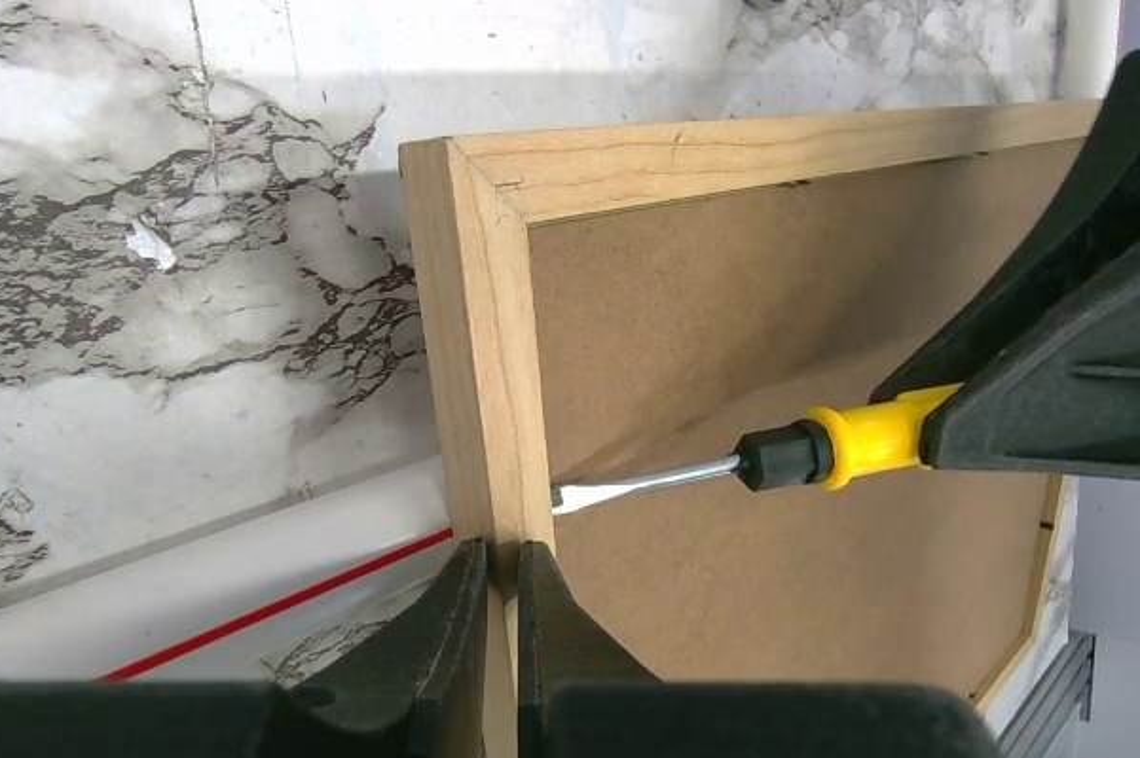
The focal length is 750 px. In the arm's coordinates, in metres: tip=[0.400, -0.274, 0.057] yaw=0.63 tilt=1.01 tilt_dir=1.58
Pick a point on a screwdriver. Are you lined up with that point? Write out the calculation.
Screwdriver: pixel (829, 446)
Going straight down, the gripper lands at: (505, 557)
Gap right in the picture ≈ 0.071 m
Gap up in the picture ≈ 0.020 m
Picture right, in the arm's axes = (cos(yaw), sin(yaw)) = (cos(0.63), sin(0.63)) = (0.808, 0.589)
Picture up, in the arm's axes = (-sin(yaw), cos(yaw)) = (-0.589, 0.808)
Move = gap right * picture right + gap up * picture up = 0.071 * (0.808, 0.589) + 0.020 * (-0.589, 0.808) = (0.046, 0.058) m
New position = tip + move = (0.400, -0.274) + (0.046, 0.058) = (0.446, -0.216) m
Distance to move = sqrt(0.046^2 + 0.058^2) = 0.074 m
Lined up (within 0.02 m)? 0.074 >= 0.02, so no
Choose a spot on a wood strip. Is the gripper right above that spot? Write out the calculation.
Wood strip: pixel (556, 175)
Going straight down, the gripper lands at: (505, 557)
Gap right in the picture ≈ 0.004 m
Gap up in the picture ≈ 0.073 m
Picture right, in the arm's axes = (cos(yaw), sin(yaw)) = (cos(0.63), sin(0.63)) = (0.808, 0.589)
Picture up, in the arm's axes = (-sin(yaw), cos(yaw)) = (-0.589, 0.808)
Move = gap right * picture right + gap up * picture up = 0.004 * (0.808, 0.589) + 0.073 * (-0.589, 0.808) = (-0.040, 0.061) m
New position = tip + move = (0.400, -0.274) + (-0.040, 0.061) = (0.360, -0.213) m
Distance to move = sqrt((-0.040)^2 + 0.061^2) = 0.073 m
Lined up (within 0.02 m)? 0.073 >= 0.02, so no
